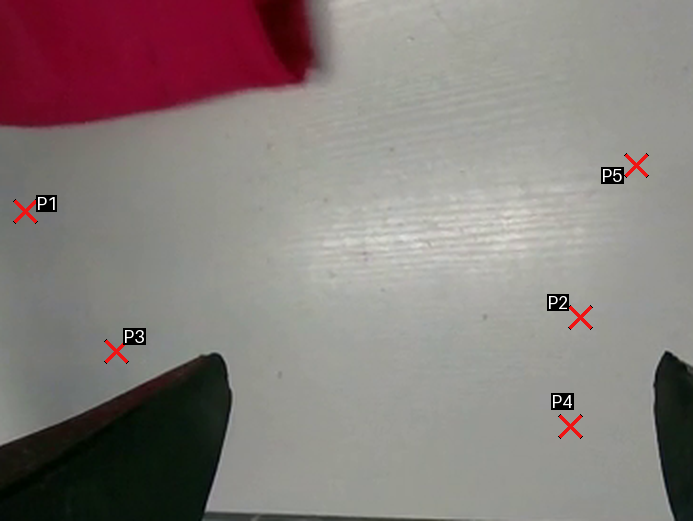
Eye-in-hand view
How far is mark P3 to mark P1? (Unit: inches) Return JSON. {"value_in": 4.3}
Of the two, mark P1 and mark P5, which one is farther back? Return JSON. {"value": "mark P1"}
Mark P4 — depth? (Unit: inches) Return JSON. {"value_in": 15.6}
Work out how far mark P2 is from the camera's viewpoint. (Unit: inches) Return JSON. {"value_in": 14.6}
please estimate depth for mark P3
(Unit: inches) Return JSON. {"value_in": 21.1}
